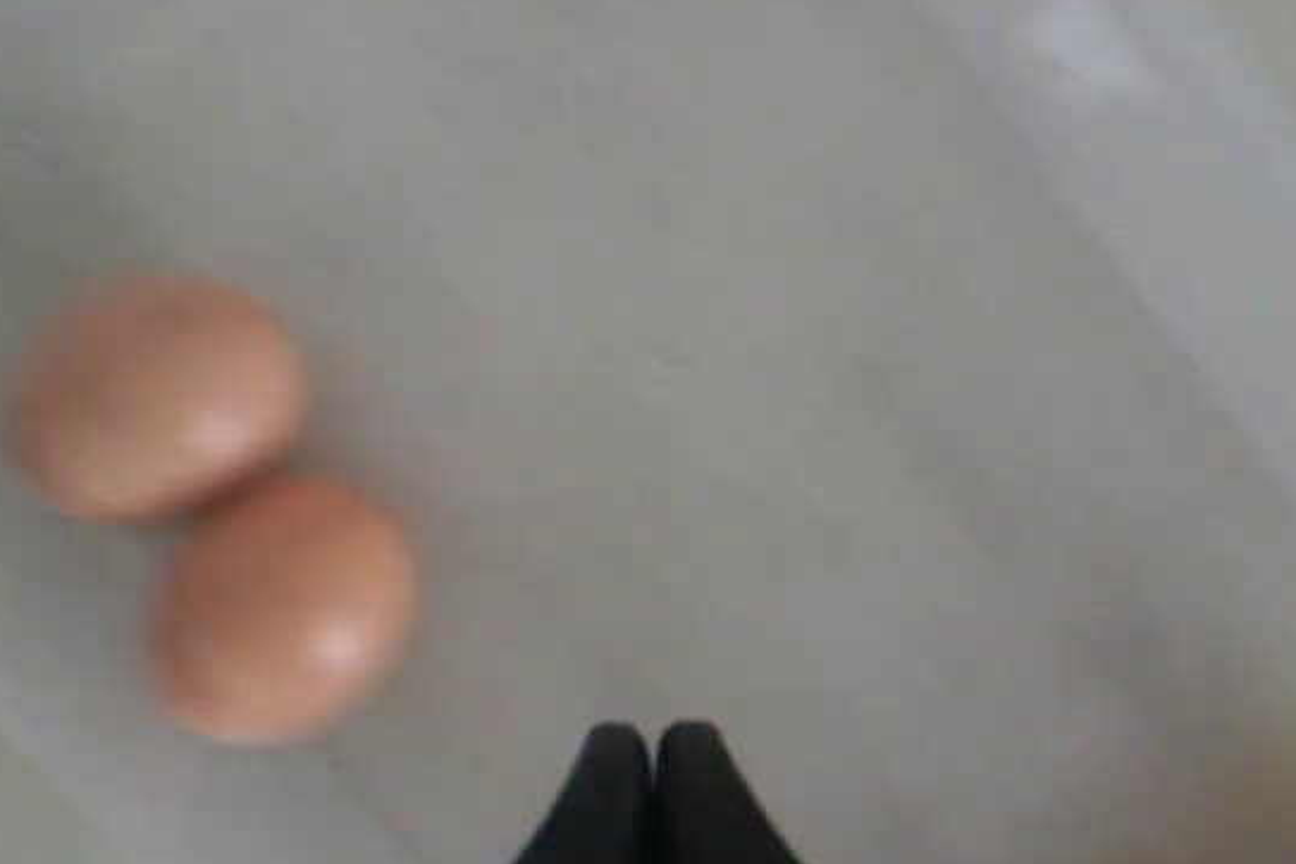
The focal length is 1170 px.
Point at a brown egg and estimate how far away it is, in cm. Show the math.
Pixel: (285, 609)
Edge pixels: (162, 690), (399, 533)
Span in pixels = √((399 - 162)² + (690 - 533)²) = 284 px
Actual span ≈ 5.3 cm
Depth = focal length × actual span / span in pixels = 1170 × 5.3 / 284 = 21.8 cm
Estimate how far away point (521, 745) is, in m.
0.266
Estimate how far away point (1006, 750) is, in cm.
26.8
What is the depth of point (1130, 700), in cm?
26.8
